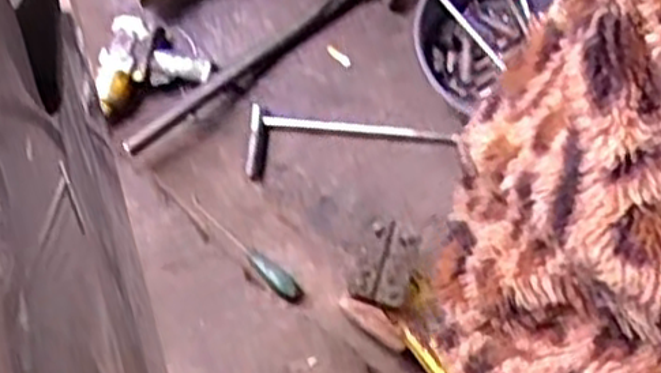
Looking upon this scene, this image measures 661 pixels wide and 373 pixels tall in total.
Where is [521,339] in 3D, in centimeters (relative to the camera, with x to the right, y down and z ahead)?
(7.2, 5.8, 36.9)

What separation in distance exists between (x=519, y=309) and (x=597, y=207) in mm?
70

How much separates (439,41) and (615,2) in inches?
50.48

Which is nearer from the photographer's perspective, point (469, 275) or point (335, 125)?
point (469, 275)

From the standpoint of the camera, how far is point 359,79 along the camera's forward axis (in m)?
1.584

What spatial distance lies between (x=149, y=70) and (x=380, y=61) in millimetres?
383

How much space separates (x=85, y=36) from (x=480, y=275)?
1.309 meters

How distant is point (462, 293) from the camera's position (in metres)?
0.383

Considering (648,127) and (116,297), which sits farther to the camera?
(116,297)

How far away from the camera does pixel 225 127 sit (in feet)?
5.236

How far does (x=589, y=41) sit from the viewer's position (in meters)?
0.303

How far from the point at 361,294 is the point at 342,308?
9.7 cm

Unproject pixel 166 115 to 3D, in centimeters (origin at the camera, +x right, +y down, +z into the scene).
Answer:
(-27.2, -11.9, 158.1)

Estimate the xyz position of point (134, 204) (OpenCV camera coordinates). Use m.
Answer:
(-0.320, 0.030, 1.555)

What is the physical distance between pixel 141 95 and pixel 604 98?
135.0 centimetres

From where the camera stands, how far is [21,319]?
138.7 centimetres

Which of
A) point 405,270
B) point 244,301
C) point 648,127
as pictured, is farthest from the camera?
point 244,301

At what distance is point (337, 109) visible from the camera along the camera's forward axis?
159.2cm

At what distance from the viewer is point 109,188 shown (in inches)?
60.64

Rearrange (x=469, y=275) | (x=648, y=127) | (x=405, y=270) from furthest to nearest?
(x=405, y=270) > (x=469, y=275) > (x=648, y=127)

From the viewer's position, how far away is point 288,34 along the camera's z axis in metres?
1.594

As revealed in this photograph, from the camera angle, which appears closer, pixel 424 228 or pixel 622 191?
pixel 622 191

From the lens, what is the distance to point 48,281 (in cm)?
142.2
